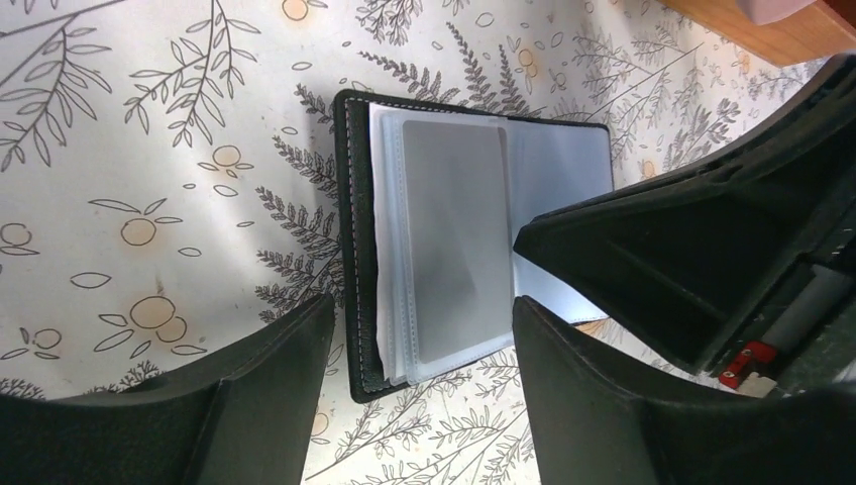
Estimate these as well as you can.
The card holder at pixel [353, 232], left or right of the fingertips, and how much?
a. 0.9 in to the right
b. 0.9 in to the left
b.

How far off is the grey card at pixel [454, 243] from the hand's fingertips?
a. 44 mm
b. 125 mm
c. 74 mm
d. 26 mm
d.

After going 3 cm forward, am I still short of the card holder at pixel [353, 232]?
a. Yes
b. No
b.

